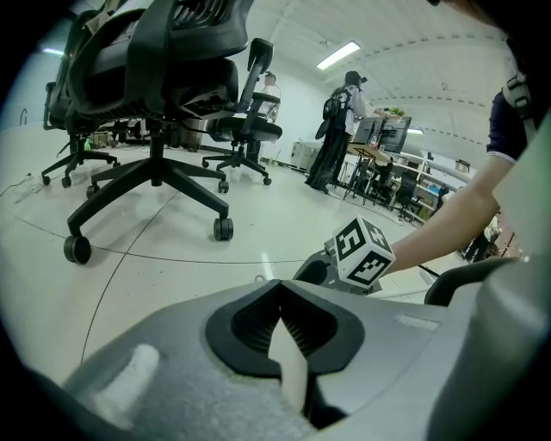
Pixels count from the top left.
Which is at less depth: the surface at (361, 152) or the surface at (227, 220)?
the surface at (227, 220)

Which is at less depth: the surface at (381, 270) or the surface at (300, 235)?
the surface at (381, 270)

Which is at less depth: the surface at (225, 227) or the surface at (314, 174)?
the surface at (225, 227)

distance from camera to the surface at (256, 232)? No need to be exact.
43 cm

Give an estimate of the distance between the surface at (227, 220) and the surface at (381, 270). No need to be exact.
35 cm

